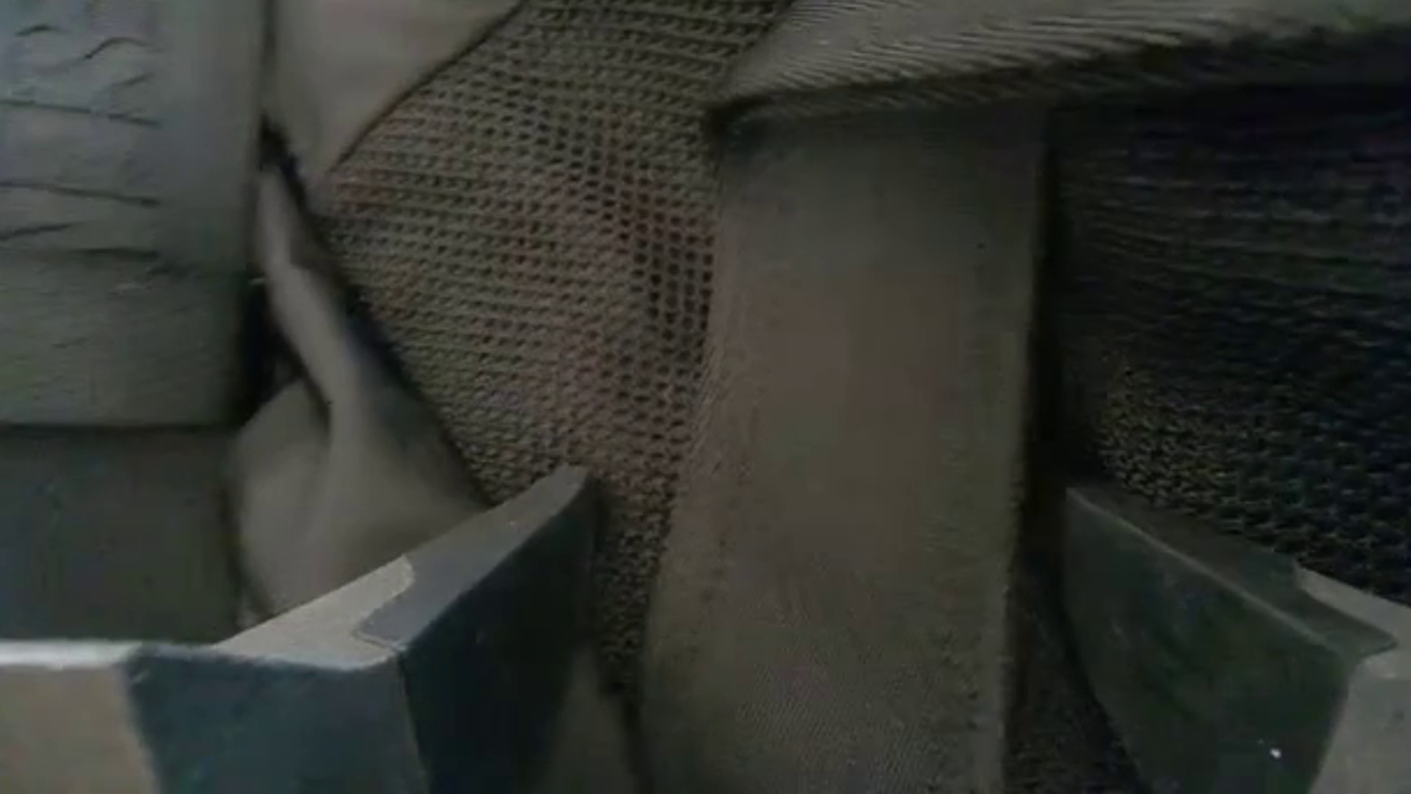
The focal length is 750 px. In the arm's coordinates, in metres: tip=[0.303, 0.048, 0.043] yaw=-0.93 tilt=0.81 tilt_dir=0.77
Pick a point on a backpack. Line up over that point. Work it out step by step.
Backpack: pixel (852, 423)
Spot straight below the gripper: (811, 514)
Error right in the picture ≈ 0.007 m
Error up in the picture ≈ 0.009 m
Picture right, in the arm's axes = (cos(yaw), sin(yaw)) = (cos(-0.93), sin(-0.93)) = (0.598, -0.802)
Picture up, in the arm's axes = (-sin(yaw), cos(yaw)) = (0.802, 0.598)
Move = error right × picture right + error up × picture up = 0.007 × (0.598, -0.802) + 0.009 × (0.802, 0.598) = (0.011, 0.000) m
Target = tip + move = (0.303, 0.048) + (0.011, 0.000) = (0.314, 0.048) m
Length of the move = √(0.011² + 0.000²) = 0.011 m
Lined up to begin with (within 0.02 m)? 0.011 < 0.02, so yes
